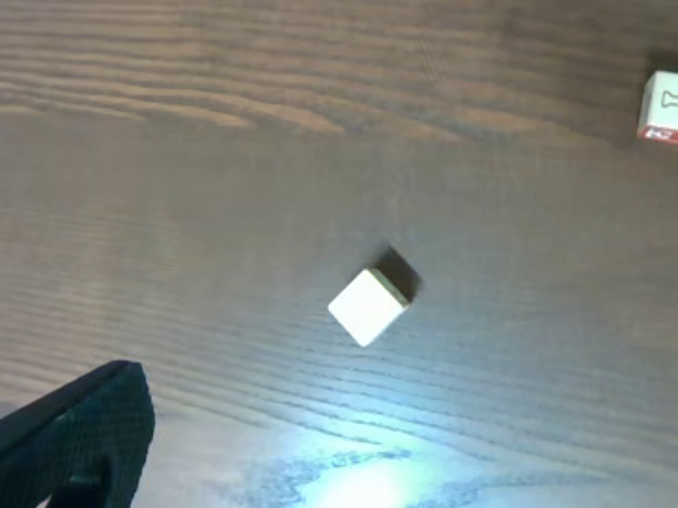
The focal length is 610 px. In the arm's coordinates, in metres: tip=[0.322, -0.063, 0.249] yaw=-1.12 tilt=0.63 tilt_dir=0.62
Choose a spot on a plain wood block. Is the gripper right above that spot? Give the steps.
Plain wood block: pixel (370, 303)
Spot straight below the gripper: (476, 312)
Offset right in the picture ≈ -0.056 m
Offset up in the picture ≈ 0.006 m
Picture right, in the arm's axes = (cos(yaw), sin(yaw)) = (cos(-1.12), sin(-1.12)) = (0.436, -0.900)
Picture up, in the arm's axes = (-sin(yaw), cos(yaw)) = (0.900, 0.436)
Move = offset right · picture right + offset up · picture up = -0.056 · (0.436, -0.900) + 0.006 · (0.900, 0.436) = (-0.019, 0.053) m
Target = tip + move = (0.322, -0.063) + (-0.019, 0.053) = (0.303, -0.010) m
Distance to move = √((-0.019)² + 0.053²) = 0.056 m
Lined up (within 0.02 m)? 0.056 ≥ 0.02, so no
